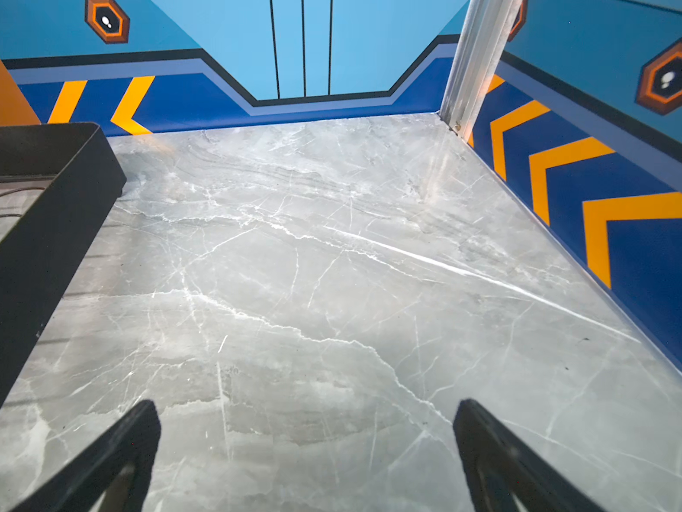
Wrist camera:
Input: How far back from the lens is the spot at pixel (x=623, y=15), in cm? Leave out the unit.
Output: 26.5
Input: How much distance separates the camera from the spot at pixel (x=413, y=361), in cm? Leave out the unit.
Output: 19.5
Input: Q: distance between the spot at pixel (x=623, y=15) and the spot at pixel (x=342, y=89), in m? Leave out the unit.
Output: 0.281
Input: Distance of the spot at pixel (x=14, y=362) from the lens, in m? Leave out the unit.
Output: 0.151
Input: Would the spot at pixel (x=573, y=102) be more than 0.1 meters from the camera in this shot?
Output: Yes.
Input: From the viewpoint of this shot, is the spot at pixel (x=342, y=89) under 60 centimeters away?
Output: Yes.
